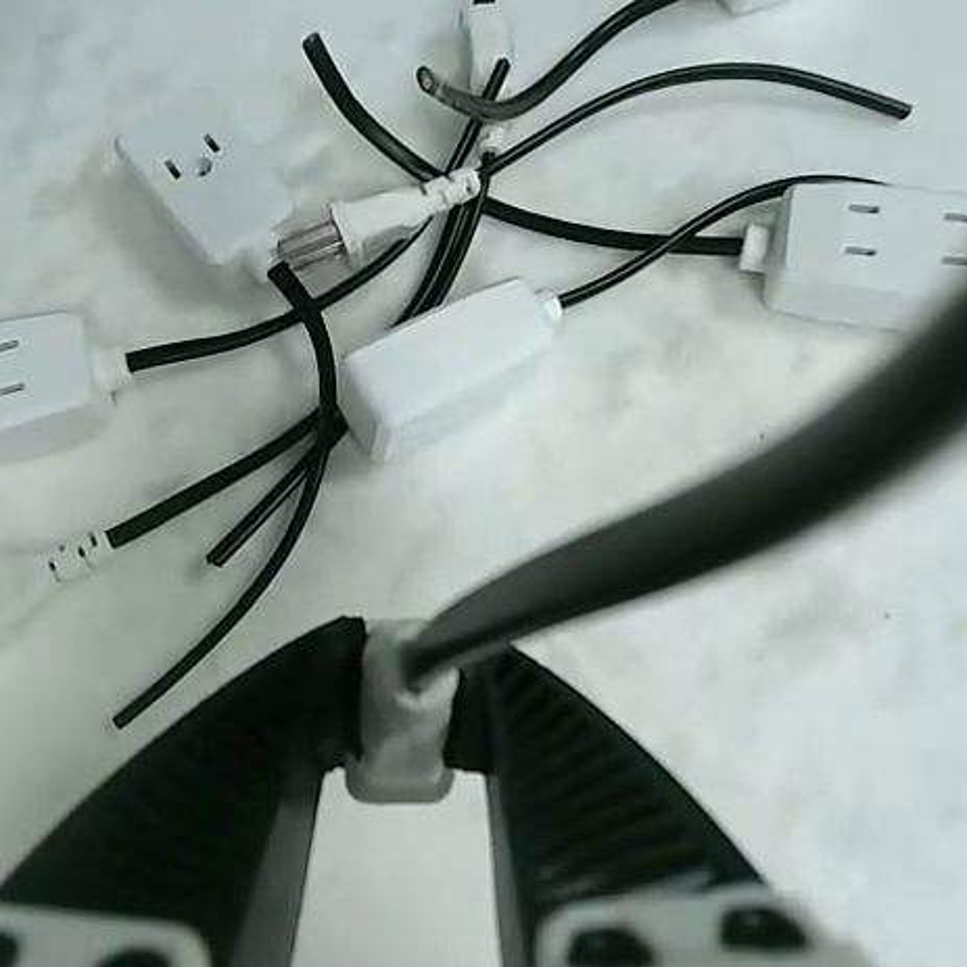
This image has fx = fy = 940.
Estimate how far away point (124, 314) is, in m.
0.248
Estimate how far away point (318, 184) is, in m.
0.258
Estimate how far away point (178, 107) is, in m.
0.246
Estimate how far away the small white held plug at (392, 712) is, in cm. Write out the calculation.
Actual span ≈ 1.2 cm
Edge pixels: (361, 710), (450, 716)
Span in the image = √((450 - 361)² + (716 - 710)²) = 89 px
Distance from the camera = focal length × actual span / span in the image = 940 × 1.2 / 89 = 12.7 cm
